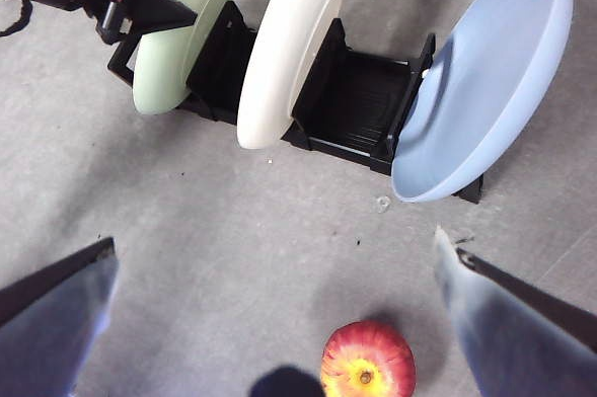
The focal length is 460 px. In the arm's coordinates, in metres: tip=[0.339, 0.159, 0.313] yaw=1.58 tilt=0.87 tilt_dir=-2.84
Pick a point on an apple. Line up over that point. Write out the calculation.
Apple: at (368, 361)
Spot straight below the gripper: (379, 331)
Gap right in the image ≈ -0.010 m
Gap up in the image ≈ -0.019 m
Image right, in the arm's axes = (cos(yaw), sin(yaw)) = (cos(1.58), sin(1.58)) = (-0.009, 1.000)
Image up, in the arm's axes = (-sin(yaw), cos(yaw)) = (-1.000, -0.009)
Move = gap right × image right + gap up × image up = -0.010 × (-0.009, 1.000) + (-0.019) × (-1.000, -0.009) = (0.019, -0.010) m
New position = tip + move = (0.339, 0.159) + (0.019, -0.010) = (0.358, 0.149) m
Distance to move = √(0.019² + (-0.010)²) = 0.021 m
Lined up to begin with (within 0.02 m)? 0.021 ≥ 0.02, so no
